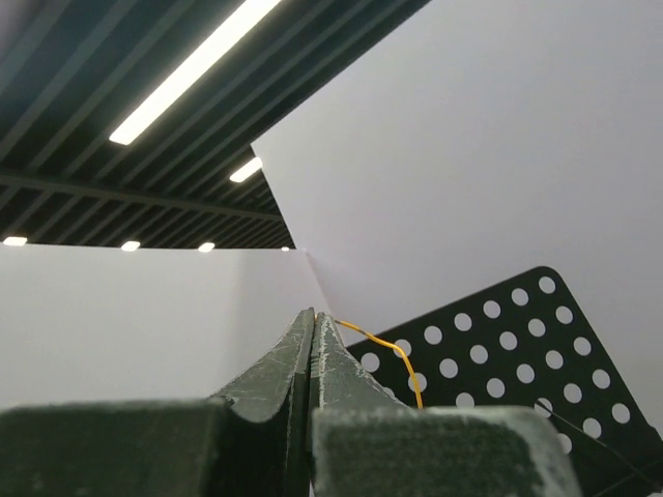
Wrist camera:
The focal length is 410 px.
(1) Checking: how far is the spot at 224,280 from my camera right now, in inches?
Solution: Around 24.3 inches
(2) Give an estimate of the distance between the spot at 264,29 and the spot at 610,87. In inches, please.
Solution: Around 68.7 inches
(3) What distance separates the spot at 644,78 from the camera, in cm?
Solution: Around 59.3 centimetres
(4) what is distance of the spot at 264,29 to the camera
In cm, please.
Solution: Around 194.1 centimetres
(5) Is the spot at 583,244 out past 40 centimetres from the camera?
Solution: Yes
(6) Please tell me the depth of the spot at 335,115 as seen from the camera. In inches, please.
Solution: Around 33.4 inches
